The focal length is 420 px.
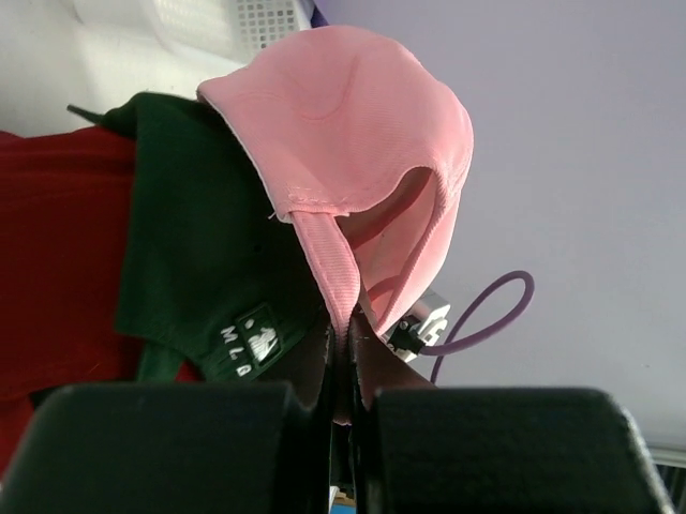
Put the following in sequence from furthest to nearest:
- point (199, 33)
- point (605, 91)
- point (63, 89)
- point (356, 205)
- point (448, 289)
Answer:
point (448, 289)
point (605, 91)
point (199, 33)
point (63, 89)
point (356, 205)

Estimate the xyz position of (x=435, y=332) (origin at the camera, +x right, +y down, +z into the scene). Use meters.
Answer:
(0.065, 0.052, 0.304)

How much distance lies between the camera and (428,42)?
0.689 metres

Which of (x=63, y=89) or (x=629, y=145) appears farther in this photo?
(x=629, y=145)

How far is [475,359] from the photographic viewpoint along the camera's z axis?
910 millimetres

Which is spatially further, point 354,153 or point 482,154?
point 482,154

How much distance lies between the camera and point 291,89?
0.511 ft

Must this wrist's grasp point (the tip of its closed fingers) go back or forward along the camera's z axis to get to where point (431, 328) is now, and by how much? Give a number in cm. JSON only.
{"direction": "forward", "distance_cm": 14.4}

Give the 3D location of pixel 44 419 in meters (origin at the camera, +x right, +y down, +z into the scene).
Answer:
(-0.024, 0.013, 0.033)

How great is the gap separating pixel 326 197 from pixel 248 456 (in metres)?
0.113

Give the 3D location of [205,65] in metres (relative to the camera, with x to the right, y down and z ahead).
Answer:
(-0.185, -0.255, 0.544)

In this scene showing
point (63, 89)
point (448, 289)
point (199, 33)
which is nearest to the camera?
point (63, 89)

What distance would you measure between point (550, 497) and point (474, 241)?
802 millimetres

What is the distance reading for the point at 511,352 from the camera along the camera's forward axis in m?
0.880

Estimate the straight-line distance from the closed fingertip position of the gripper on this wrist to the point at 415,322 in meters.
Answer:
0.145

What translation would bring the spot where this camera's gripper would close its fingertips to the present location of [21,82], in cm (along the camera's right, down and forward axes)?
(-25.1, -15.6, 17.3)

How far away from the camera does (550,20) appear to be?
63.6 cm

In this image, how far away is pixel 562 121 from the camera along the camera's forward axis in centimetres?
68.1

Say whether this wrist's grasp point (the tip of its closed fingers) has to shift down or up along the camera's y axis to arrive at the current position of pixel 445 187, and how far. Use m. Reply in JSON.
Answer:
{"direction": "up", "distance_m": 0.042}

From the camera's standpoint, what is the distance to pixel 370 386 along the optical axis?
7.6cm

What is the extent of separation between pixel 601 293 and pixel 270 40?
72.8 cm

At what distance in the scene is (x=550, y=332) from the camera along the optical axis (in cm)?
84.0

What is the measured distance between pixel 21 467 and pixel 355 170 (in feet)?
0.406

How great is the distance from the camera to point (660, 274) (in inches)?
29.27

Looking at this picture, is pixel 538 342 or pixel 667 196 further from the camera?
pixel 538 342

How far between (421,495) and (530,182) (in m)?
0.783

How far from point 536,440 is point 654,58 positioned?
80.3cm
